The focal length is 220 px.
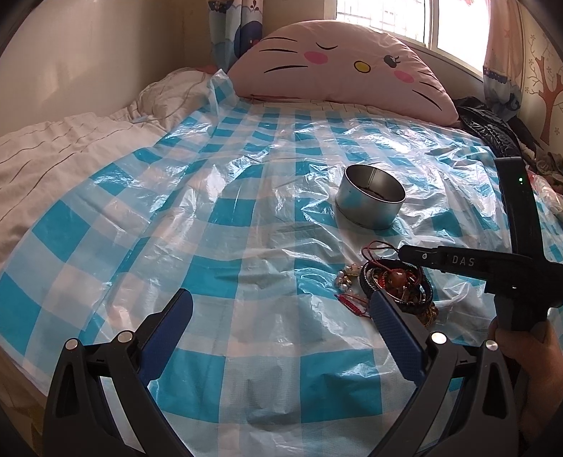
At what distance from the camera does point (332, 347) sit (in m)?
0.140

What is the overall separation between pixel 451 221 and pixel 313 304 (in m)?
0.285

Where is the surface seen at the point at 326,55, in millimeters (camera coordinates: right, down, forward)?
(185, -710, 689)

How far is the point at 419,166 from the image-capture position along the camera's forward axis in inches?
16.55

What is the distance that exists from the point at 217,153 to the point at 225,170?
3.46 inches

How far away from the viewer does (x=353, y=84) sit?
2.411 ft

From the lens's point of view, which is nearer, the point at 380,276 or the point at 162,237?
the point at 380,276

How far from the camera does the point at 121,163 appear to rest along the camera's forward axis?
26.2 cm

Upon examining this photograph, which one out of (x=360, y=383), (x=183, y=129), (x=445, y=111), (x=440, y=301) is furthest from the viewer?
(x=445, y=111)

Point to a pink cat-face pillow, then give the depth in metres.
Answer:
[338,72], 0.717 metres

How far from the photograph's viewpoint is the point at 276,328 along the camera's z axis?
0.541 feet

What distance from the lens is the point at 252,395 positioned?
0.119m

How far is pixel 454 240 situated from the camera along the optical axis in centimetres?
26.3

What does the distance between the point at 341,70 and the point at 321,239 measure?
0.825 m

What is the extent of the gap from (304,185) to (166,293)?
9.79 inches

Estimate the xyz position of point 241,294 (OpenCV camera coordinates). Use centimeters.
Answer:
(-3.7, 6.1, 19.6)

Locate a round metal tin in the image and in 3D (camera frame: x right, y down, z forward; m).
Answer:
(370, 201), at (0.112, -0.034, 0.261)

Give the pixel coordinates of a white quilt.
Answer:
(66,147)

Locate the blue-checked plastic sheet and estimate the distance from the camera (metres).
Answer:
(245, 225), 0.278 metres

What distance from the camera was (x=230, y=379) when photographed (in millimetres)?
127

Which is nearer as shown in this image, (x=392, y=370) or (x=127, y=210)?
(x=392, y=370)
